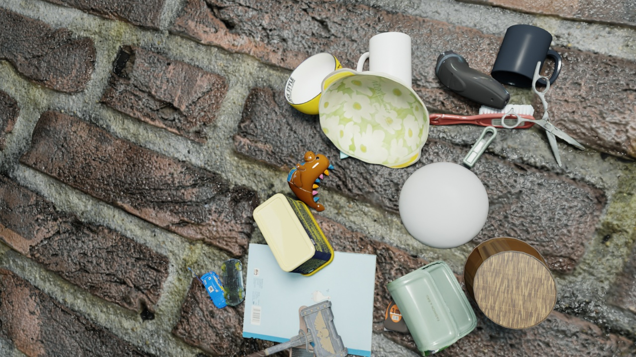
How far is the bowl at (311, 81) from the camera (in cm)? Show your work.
Endpoints: (326, 52), (296, 109)
Real size ≈ 11.8 cm
Apparent size = √((326 − 296)² + (109 − 52)²) = 64 px
Focal length ≈ 460 px
Distance = focal length × real size ÷ apparent size = 460 × 11.8 ÷ 64 = 84.8 cm
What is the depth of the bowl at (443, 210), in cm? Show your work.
Endpoints: (398, 204), (488, 204)
Real size ≈ 15.2 cm
Apparent size = 488 − 398 = 90 px
Distance = focal length × real size ÷ apparent size = 460 × 15.2 ÷ 90 = 77.7 cm
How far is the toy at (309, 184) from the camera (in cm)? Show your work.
Endpoints: (318, 153), (308, 206)
Real size ≈ 10.0 cm
Apparent size = √((318 − 308)² + (206 − 153)²) = 54 px
Distance = focal length × real size ÷ apparent size = 460 × 10.0 ÷ 54 = 85.2 cm
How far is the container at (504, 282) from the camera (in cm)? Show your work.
Endpoints: (464, 281), (555, 282)
Real size ≈ 13.3 cm
Apparent size = √((555 − 464)² + (282 − 281)²) = 91 px
Distance = focal length × real size ÷ apparent size = 460 × 13.3 ÷ 91 = 67.2 cm
